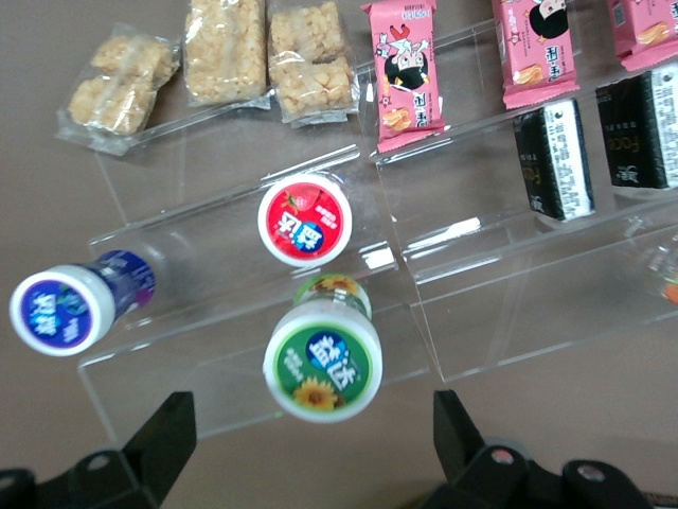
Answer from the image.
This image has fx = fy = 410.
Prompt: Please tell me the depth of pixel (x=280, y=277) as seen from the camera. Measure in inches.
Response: 16.4 in

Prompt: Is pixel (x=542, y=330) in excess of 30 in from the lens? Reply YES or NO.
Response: NO

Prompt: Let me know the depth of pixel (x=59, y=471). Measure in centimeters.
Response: 46.6 cm

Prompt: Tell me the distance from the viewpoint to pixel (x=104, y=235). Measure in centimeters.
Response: 41.5 cm

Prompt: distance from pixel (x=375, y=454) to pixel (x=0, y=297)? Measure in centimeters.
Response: 43.9 cm

